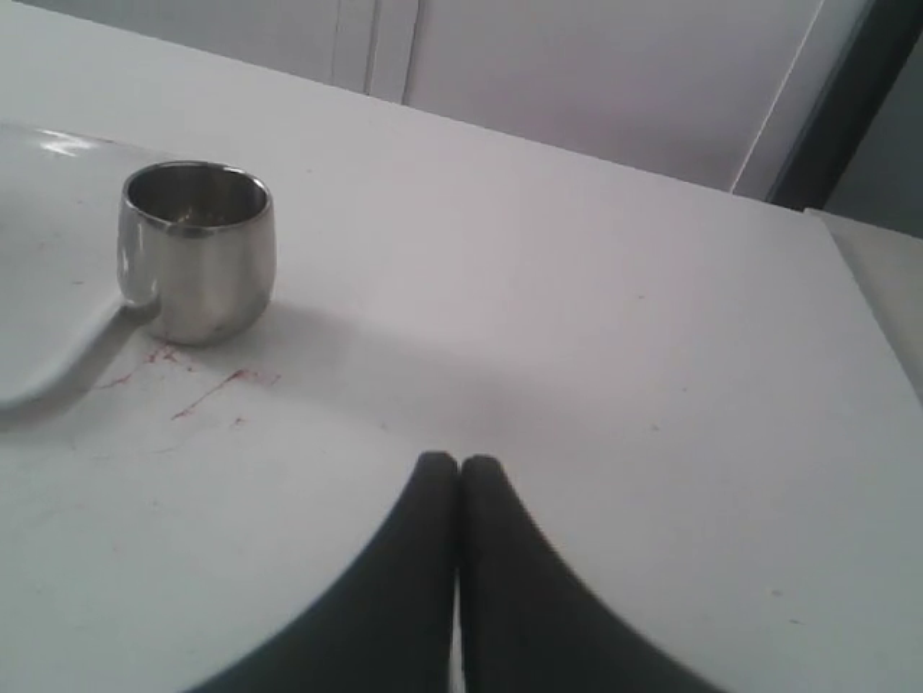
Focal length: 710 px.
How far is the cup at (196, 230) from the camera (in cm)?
37.6
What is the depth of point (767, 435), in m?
0.426
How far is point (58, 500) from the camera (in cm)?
29.6
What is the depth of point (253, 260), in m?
0.367
